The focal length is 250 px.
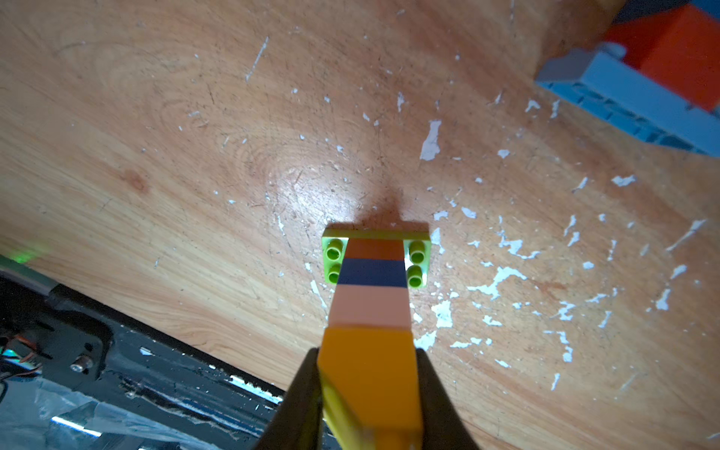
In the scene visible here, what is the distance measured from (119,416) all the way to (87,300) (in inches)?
5.67

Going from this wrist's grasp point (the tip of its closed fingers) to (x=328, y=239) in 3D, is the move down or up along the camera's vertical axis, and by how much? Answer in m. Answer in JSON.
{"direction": "up", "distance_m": 0.038}

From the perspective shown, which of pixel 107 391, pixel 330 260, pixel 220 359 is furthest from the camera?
pixel 107 391

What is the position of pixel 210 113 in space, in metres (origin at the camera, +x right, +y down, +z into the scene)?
(-0.081, -0.051, 0.132)

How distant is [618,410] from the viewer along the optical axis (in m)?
0.202

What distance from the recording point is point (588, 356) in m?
0.181

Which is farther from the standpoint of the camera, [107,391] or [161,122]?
[107,391]

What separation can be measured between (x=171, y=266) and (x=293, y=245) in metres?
0.092

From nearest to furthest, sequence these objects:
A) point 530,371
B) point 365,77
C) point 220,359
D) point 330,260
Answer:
point 365,77
point 330,260
point 530,371
point 220,359

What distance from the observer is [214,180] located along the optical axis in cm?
14.7

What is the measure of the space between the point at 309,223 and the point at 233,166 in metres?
0.052

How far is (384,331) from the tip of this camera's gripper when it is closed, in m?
0.018

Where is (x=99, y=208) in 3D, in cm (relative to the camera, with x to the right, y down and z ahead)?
(-17.0, -0.5, 16.1)

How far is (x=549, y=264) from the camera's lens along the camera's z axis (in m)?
0.153

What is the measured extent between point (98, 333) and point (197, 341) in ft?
0.266

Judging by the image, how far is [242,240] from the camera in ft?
0.534

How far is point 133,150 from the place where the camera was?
14.4 cm

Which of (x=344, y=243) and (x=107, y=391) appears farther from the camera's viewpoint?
(x=107, y=391)

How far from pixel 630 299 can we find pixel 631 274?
0.065 ft

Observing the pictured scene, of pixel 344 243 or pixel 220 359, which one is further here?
pixel 220 359

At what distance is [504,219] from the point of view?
144mm

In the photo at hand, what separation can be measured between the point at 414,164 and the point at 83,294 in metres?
0.273

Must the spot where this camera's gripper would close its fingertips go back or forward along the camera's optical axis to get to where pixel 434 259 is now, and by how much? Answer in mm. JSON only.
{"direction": "forward", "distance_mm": 63}

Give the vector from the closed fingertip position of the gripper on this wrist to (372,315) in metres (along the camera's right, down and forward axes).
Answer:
(0.003, -0.017, -0.003)

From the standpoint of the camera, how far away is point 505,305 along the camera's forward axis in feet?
0.550

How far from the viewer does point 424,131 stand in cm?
12.8

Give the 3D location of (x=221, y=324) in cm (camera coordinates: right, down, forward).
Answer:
(-11.1, 7.7, 19.6)
